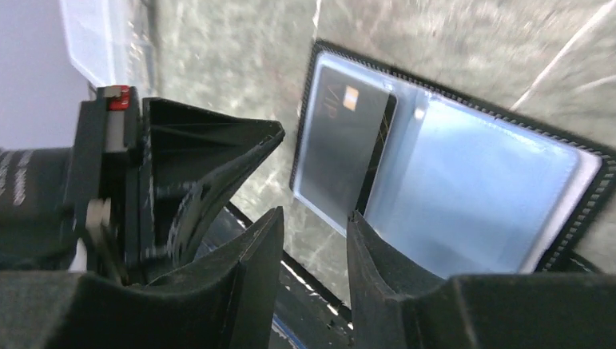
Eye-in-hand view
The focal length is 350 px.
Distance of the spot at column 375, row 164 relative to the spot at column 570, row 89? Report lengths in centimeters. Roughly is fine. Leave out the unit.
9
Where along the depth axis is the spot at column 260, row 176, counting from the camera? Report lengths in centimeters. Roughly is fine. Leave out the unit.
28
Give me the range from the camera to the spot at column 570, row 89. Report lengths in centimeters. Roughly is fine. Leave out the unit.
12
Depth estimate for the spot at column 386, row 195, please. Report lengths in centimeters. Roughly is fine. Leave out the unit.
18
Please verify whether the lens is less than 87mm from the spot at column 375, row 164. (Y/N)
N
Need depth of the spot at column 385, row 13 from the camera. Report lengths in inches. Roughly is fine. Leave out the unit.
7
